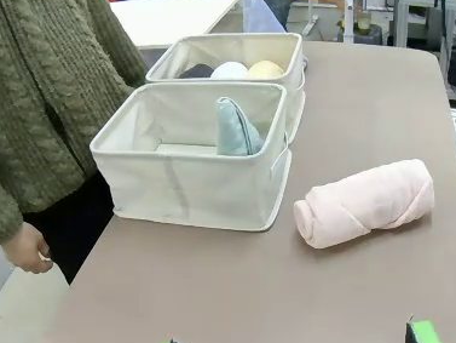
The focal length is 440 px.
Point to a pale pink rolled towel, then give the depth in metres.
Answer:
(367, 202), 0.594 metres

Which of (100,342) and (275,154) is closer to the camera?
(100,342)

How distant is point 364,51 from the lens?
1141 mm

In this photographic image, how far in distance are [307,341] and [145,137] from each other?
0.494 m

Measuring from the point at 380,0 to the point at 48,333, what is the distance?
448.7 cm

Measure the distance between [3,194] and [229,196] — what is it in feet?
1.119

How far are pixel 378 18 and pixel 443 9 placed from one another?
189.7 cm

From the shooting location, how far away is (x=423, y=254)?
59.6 centimetres

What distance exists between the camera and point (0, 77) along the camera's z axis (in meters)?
0.615

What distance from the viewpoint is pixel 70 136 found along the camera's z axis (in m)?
0.735

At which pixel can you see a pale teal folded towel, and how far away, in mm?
(235, 129), 595 mm

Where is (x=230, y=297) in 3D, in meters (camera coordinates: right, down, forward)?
(0.003, 0.171, 0.581)

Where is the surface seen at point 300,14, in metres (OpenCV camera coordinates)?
(0.751, -1.687, 4.436)

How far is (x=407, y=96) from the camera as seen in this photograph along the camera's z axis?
939 millimetres

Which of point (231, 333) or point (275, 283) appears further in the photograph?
point (275, 283)

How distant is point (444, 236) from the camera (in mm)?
616

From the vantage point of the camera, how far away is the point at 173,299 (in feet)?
1.926

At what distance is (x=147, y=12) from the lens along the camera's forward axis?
5.770 feet

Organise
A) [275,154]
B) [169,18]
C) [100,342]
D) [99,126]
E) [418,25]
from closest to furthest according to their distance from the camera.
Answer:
[100,342]
[275,154]
[99,126]
[169,18]
[418,25]
